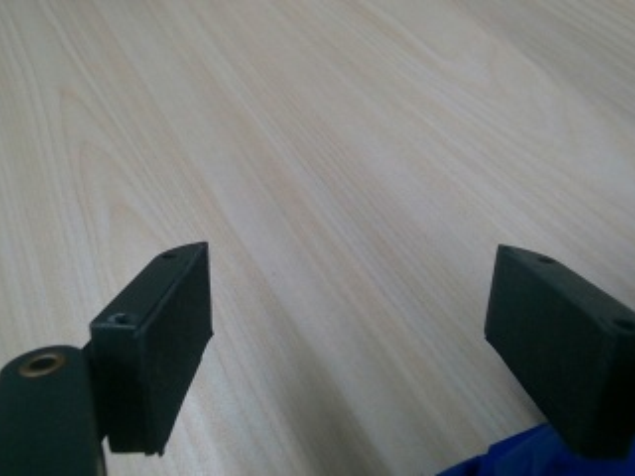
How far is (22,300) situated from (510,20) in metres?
0.246

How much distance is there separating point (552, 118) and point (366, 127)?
7.6 centimetres

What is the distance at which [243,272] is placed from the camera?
15.8cm

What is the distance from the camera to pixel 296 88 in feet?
0.656

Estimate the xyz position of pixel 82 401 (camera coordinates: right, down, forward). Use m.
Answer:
(-0.030, 0.021, 0.054)

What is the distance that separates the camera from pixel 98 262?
16.5 centimetres

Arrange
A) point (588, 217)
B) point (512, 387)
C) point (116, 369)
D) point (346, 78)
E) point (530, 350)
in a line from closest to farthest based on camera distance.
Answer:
1. point (116, 369)
2. point (530, 350)
3. point (512, 387)
4. point (588, 217)
5. point (346, 78)

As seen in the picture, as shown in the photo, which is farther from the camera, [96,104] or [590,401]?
[96,104]

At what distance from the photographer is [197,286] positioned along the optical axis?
8.7 centimetres

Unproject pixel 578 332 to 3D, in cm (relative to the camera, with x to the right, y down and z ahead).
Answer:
(4.3, 1.5, 7.1)

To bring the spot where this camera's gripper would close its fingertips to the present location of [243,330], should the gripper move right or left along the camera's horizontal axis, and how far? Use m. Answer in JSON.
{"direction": "left", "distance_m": 0.032}

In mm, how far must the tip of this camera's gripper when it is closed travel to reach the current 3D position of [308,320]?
42

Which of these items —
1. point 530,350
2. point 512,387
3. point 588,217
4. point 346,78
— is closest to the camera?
point 530,350

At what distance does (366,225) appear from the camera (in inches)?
6.41

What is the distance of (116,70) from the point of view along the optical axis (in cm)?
21.7

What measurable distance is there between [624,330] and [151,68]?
0.730ft

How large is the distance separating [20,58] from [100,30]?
0.044 metres

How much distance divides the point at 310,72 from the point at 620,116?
0.132m

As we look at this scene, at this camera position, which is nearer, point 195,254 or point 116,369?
point 116,369

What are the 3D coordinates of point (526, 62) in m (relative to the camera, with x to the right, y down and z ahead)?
(0.094, -0.079, 0.195)

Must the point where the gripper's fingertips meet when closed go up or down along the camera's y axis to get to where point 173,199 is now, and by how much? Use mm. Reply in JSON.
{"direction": "up", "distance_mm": 22}

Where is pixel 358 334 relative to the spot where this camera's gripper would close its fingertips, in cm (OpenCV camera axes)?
(0.7, 2.5, 3.1)

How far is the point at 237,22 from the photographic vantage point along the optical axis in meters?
0.227

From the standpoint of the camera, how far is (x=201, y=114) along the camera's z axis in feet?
0.649

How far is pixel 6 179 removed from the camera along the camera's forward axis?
0.614ft

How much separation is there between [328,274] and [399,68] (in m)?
0.108

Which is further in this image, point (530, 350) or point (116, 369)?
point (530, 350)
